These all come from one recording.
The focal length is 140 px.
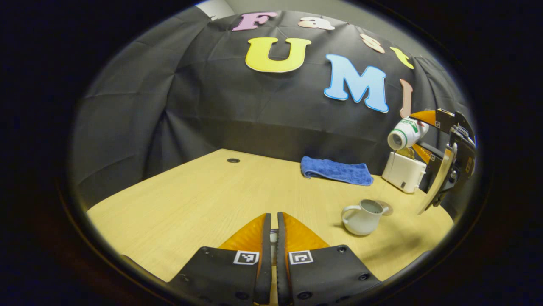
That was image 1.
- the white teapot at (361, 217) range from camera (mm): 195
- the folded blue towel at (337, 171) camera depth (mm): 534
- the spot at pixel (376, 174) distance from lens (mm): 593
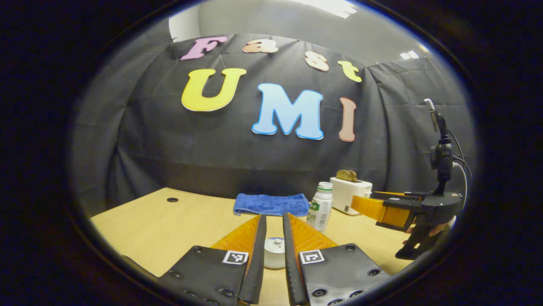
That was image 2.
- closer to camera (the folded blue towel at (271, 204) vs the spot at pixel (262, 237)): spot at pixel (262, 237)
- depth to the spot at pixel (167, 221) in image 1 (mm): 168
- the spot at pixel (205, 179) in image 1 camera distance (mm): 368
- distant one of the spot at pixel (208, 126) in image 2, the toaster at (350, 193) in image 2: spot at pixel (208, 126) in image 2
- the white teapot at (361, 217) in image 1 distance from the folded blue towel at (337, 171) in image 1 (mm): 361
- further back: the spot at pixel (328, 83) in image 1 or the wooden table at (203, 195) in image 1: spot at pixel (328, 83) in image 1
